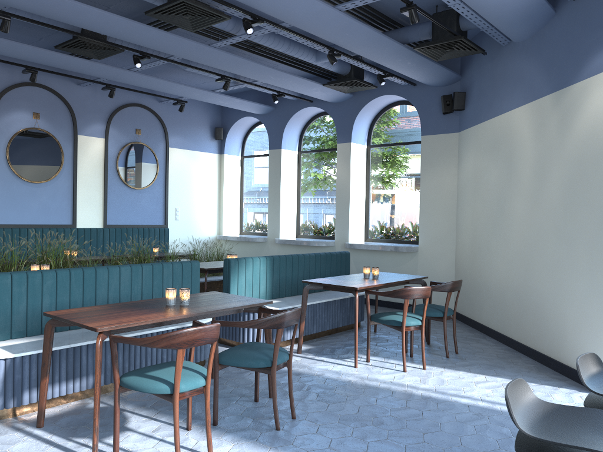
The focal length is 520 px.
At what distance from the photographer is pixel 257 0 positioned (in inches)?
187

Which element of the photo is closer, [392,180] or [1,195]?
[1,195]

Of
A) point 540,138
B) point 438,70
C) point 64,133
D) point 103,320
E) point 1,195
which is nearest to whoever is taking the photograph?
point 103,320

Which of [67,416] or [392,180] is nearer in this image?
[67,416]

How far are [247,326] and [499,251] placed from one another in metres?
3.90

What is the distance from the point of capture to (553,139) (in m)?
5.10

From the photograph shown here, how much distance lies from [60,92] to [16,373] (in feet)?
19.9

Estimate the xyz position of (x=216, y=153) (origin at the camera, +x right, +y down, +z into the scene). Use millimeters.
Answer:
(-1754, -1510, 10842)

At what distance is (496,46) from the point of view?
6.37 meters

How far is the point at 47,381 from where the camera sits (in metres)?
3.40

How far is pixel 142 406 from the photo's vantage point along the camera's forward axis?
3808mm

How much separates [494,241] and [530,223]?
858 mm

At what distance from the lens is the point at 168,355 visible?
4.47 meters

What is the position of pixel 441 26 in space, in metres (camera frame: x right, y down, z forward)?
(1.48, -2.11, 5.52)

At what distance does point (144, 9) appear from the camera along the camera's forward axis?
638 centimetres

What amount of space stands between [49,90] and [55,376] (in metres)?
5.91

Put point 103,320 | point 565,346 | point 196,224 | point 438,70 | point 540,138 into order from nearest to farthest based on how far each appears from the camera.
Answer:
1. point 103,320
2. point 565,346
3. point 540,138
4. point 438,70
5. point 196,224

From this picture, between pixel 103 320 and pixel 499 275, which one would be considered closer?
pixel 103 320

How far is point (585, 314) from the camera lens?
455cm

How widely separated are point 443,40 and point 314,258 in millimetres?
2965

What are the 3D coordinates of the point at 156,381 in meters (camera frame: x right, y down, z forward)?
(-0.82, 0.87, 2.93)

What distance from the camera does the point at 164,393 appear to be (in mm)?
2894

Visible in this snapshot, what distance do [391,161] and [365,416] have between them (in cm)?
577
